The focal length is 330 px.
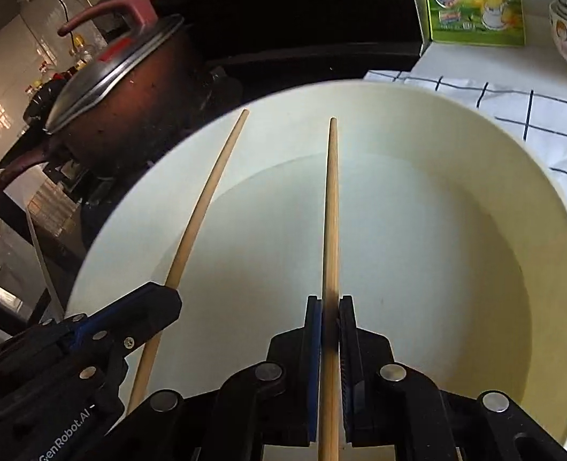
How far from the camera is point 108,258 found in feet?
0.732

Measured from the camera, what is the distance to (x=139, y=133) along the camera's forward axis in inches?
10.90

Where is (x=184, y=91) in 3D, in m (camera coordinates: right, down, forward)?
(-0.099, -0.134, 0.290)

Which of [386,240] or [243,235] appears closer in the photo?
[386,240]

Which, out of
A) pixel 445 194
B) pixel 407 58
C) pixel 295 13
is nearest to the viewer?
pixel 445 194

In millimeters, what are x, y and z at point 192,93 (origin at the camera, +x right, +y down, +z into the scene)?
(-93, -135, 299)

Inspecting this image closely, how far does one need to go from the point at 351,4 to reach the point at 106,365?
436 mm

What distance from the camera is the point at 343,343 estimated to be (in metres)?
0.090

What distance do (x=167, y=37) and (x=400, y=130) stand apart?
22.4 cm

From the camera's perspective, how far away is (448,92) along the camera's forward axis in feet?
0.849

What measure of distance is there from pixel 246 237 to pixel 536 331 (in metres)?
0.190

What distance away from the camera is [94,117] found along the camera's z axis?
0.247 meters

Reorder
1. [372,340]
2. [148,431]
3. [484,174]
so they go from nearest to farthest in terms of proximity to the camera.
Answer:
1. [148,431]
2. [372,340]
3. [484,174]

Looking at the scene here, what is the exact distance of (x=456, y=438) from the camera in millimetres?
58

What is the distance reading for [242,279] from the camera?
0.212 meters

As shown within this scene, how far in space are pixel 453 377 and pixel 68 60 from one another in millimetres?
1354

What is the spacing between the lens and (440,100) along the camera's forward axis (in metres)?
0.155

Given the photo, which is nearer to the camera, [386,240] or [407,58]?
[386,240]

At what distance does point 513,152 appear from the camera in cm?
12.1

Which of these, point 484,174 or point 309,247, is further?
point 309,247

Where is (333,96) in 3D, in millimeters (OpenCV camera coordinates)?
(32, -90, 206)

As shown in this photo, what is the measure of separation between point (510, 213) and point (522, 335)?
6.3cm

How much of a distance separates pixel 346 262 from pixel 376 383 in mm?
117
